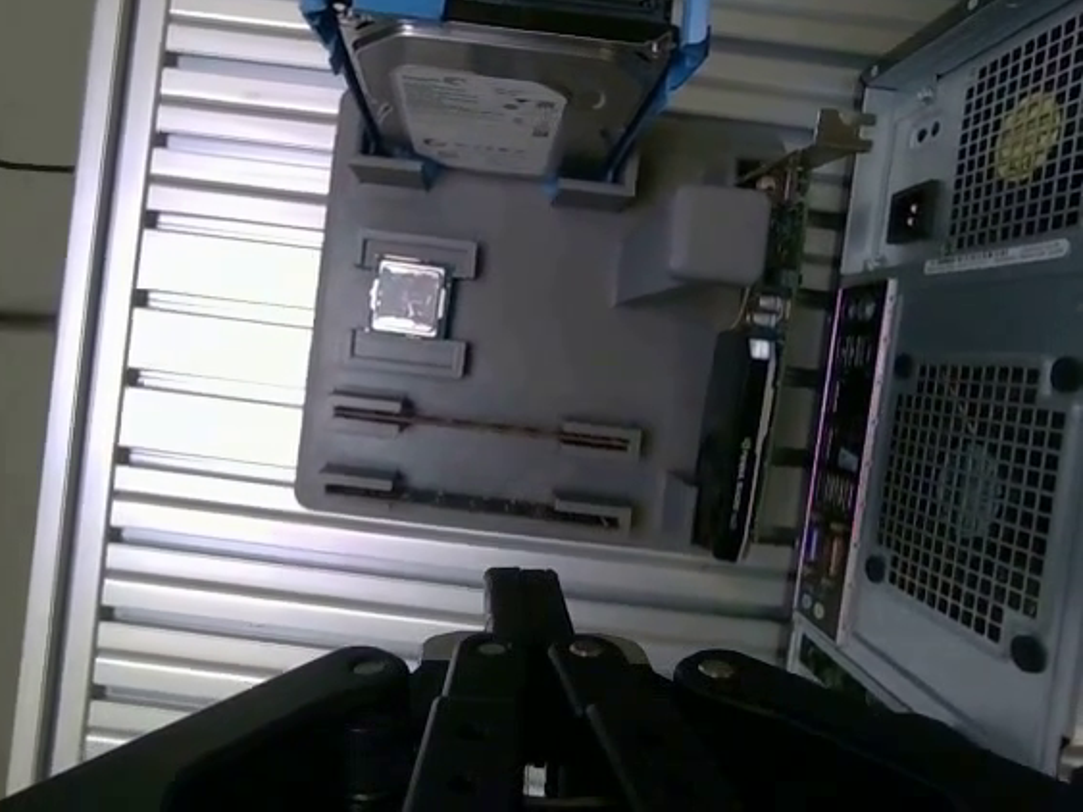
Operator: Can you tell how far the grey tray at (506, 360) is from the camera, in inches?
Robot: Approximately 14.4 in.
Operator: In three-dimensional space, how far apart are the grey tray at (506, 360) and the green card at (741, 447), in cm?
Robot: Best guess: 11.8 cm.
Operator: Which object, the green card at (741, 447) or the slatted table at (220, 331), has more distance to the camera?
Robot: Farther: the slatted table
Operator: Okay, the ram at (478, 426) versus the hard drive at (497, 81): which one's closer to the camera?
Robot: It looks like the hard drive is nearer.
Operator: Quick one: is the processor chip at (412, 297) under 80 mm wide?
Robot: Yep
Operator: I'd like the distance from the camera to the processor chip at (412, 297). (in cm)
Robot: 35.5 cm or so.
